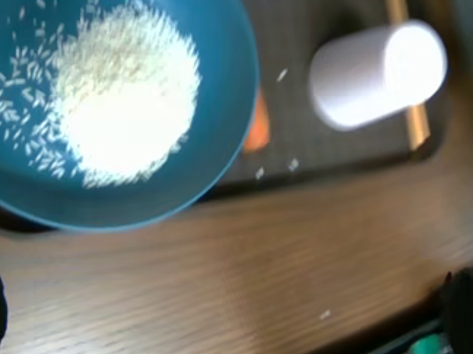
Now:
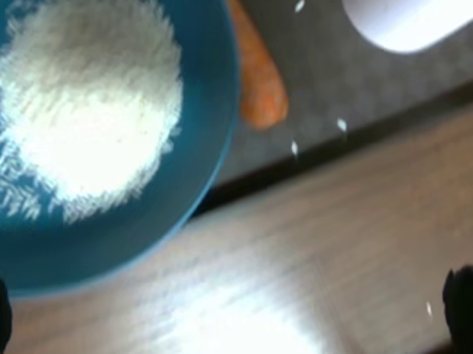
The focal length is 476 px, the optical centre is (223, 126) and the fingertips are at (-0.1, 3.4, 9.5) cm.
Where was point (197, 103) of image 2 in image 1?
[209, 120]
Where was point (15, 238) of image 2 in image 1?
[40, 188]
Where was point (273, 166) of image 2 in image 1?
[241, 183]
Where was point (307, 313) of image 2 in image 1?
[244, 302]
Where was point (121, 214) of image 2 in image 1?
[130, 191]
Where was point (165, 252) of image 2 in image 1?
[157, 227]
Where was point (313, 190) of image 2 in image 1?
[263, 207]
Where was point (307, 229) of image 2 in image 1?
[255, 236]
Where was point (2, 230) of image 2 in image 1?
[31, 179]
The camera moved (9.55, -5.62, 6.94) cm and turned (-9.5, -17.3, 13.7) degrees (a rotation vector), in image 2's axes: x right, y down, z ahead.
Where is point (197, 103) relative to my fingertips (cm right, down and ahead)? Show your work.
Same point in image 1: (209, 120)
Lens distortion: small
Corrected for the turn = (209, 120) rotated by (9.5, 17.3, -13.7) degrees = (345, 24)
Shift in x = 345 − 197 = 148 px
Pixels from centre = 345 − 223 = 122 px
Depth = (focal length × move right − pixels from centre × move ahead) ÷ shift = (476 × 9.55 − 122 × 6.94) ÷ 148 = (4545.8 − 846.68) ÷ 148 = 3699.12 ÷ 148 = 25.0 cm
Right of the camera = (x − centre x) × depth ÷ focal length = (197 − 223) × 25.0 ÷ 476 = -1.4 cm
Down from the camera = (y − centre y) × depth ÷ focal length = (103 − 126) × 25.0 ÷ 476 = -1.2 cm
Offset = (right, down, depth) − fingertips = (-1.4, -1.2, 25.0) − (-0.1, 3.4, 9.5) = (-1.3, -4.6, 15.5) cm
Would closing now pinch that exact spot? no
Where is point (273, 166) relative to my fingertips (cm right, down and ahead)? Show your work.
Same point in image 1: (241, 183)
Lens distortion: small
Corrected for the turn = (241, 183) rotated by (9.5, 17.3, -13.7) degrees = (394, 81)
Shift in x = 394 − 273 = 121 px
Pixels from centre = 394 − 223 = 171 px
Depth = (focal length × move right − pixels from centre × move ahead) ÷ shift = (476 × 9.55 − 171 × 6.94) ÷ 121 = (4545.8 − 1186.74) ÷ 121 = 3359.06 ÷ 121 = 27.8 cm
Right of the camera = (x − centre x) × depth ÷ focal length = (273 − 223) × 27.8 ÷ 476 = 2.9 cm
Down from the camera = (y − centre y) × depth ÷ focal length = (166 − 126) × 27.8 ÷ 476 = 2.3 cm
Offset = (right, down, depth) − fingertips = (2.9, 2.3, 27.8) − (-0.1, 3.4, 9.5) = (3.0, -1.1, 18.3) cm
Would closing now pinch that exact spot? no
